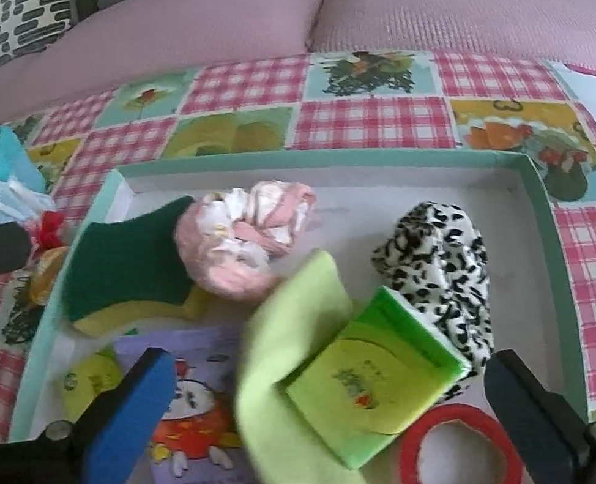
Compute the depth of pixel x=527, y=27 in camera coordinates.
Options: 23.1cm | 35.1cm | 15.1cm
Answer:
35.1cm
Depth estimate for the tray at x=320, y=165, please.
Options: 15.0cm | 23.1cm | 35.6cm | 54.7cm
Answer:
23.1cm
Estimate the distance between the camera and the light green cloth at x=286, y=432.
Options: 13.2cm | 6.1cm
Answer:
13.2cm
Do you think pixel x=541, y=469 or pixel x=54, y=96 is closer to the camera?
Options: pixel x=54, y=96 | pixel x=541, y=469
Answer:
pixel x=541, y=469
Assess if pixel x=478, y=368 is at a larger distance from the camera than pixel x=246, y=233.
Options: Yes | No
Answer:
No
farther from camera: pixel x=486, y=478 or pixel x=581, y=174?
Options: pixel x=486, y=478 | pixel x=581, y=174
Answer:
pixel x=581, y=174
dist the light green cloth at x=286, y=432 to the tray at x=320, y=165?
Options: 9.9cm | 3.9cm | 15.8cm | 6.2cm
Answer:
15.8cm
